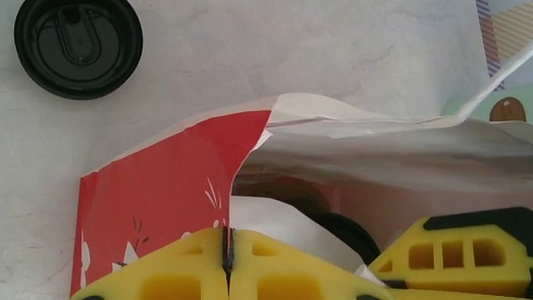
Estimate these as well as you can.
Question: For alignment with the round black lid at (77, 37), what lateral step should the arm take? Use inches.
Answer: 4.5in left

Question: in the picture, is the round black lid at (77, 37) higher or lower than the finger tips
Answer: higher

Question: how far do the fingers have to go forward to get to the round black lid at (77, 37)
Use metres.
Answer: approximately 0.231m

